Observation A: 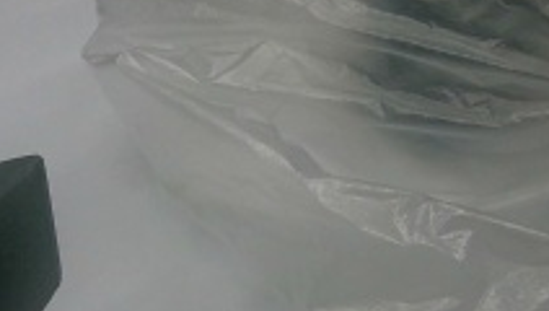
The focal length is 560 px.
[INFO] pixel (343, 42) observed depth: 0.14 metres
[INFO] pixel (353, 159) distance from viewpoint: 0.15 metres
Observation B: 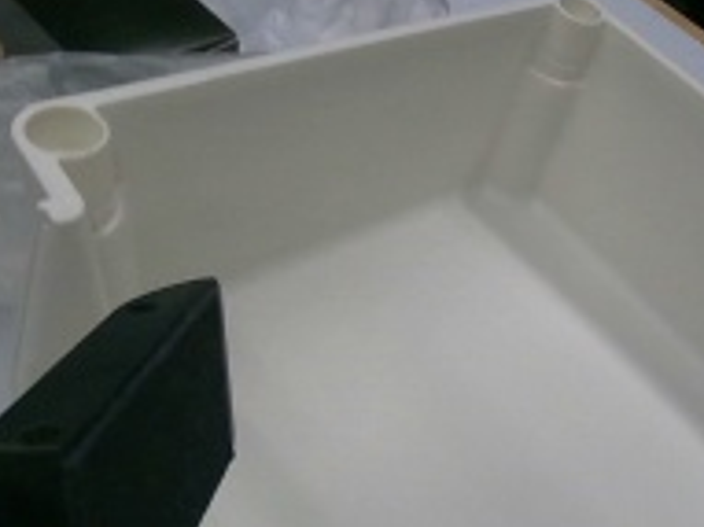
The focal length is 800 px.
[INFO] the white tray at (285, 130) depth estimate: 0.23 metres
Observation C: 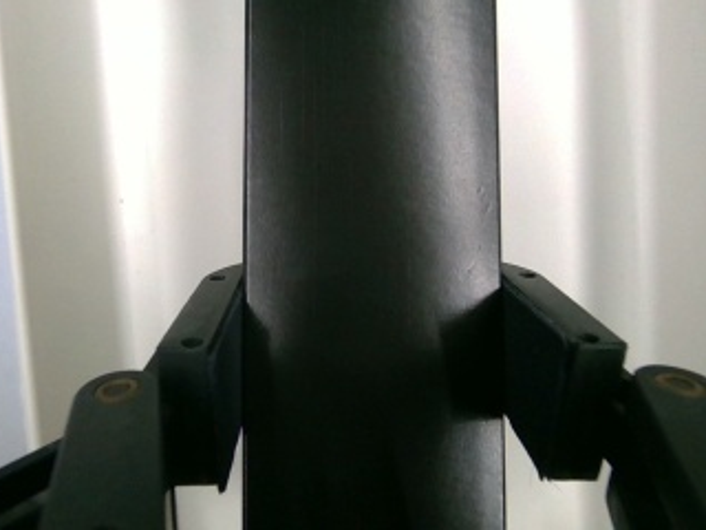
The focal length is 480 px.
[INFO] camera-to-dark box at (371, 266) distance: 0.08 metres
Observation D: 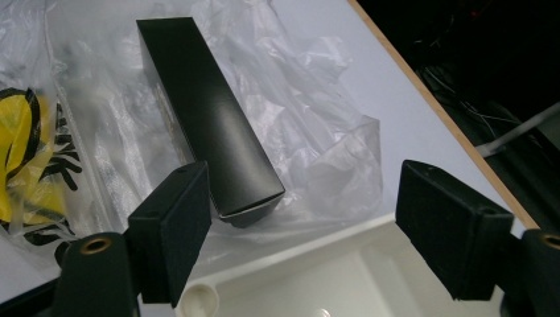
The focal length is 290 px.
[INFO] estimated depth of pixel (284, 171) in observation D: 0.24 metres
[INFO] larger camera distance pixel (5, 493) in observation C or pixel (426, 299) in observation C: pixel (426, 299) in observation C
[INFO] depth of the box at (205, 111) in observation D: 0.21 metres
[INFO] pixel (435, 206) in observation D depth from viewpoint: 0.08 metres
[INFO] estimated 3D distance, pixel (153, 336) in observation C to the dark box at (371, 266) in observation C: 0.10 metres
